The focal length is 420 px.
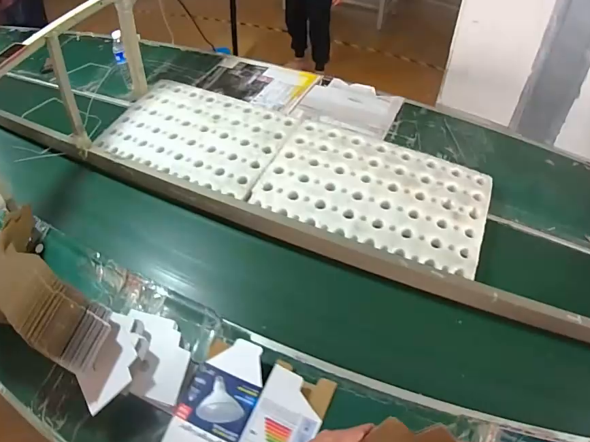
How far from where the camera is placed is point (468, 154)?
3.723ft

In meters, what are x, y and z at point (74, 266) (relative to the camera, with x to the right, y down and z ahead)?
(-0.539, 0.109, 0.911)

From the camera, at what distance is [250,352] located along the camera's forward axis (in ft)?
2.43

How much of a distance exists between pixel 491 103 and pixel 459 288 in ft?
5.90

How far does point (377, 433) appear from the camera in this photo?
35.8cm

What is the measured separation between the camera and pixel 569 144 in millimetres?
2078

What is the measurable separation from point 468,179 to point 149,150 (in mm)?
864

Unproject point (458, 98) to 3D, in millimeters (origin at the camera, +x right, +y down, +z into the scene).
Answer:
(927, -716, 2216)

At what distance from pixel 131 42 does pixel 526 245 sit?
1239 millimetres

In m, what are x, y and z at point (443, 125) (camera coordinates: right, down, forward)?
(0.447, -0.293, 1.198)

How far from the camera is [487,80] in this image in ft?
6.67

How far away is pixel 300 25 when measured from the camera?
237.1 centimetres

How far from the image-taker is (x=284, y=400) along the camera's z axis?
681 mm

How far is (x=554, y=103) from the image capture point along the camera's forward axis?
1.95 metres

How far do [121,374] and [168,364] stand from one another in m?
0.10

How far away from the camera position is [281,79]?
54.27 inches
